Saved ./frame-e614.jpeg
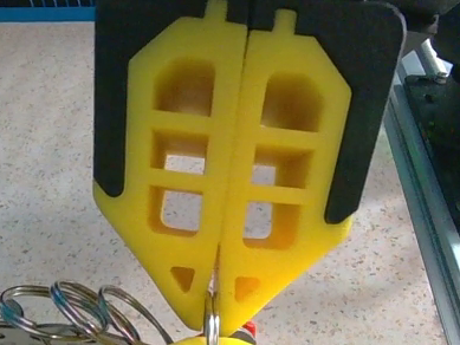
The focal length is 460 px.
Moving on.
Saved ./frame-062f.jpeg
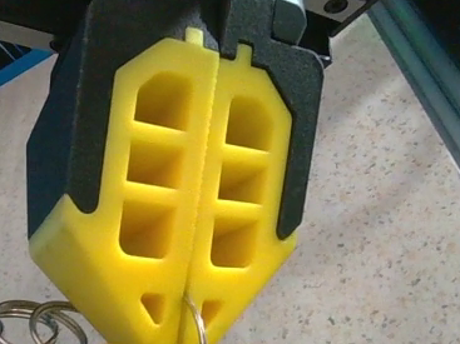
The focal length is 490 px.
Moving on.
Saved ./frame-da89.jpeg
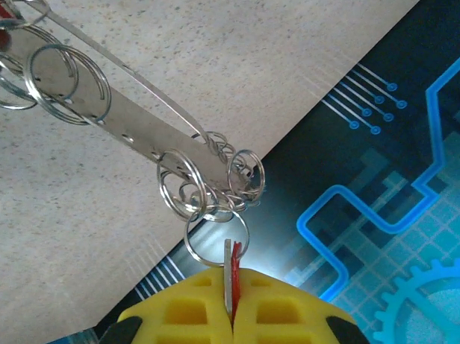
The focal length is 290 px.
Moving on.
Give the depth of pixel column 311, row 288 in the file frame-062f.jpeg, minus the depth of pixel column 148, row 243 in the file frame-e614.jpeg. 21.2 cm
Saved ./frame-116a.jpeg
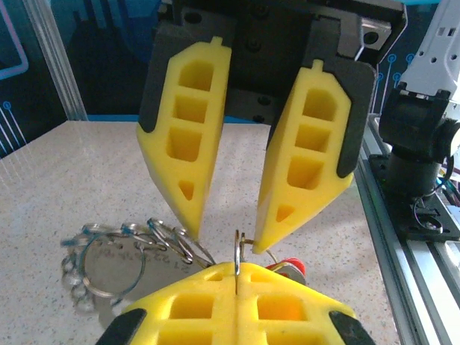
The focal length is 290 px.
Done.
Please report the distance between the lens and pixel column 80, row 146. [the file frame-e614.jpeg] 42.5 cm
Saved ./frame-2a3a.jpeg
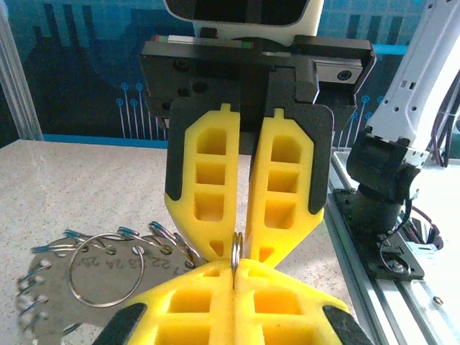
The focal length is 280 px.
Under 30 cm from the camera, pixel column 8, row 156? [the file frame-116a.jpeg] no
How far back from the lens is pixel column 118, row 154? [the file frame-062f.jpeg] 8.4 cm
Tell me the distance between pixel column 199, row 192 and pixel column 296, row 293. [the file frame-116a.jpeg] 4.1 cm
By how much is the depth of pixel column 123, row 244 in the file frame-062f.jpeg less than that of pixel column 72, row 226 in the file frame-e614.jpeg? 25.6 cm
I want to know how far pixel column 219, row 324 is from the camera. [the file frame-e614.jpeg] 9.1 cm
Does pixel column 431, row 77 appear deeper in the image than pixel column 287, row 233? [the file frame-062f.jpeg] yes
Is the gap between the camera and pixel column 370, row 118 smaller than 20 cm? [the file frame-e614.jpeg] yes
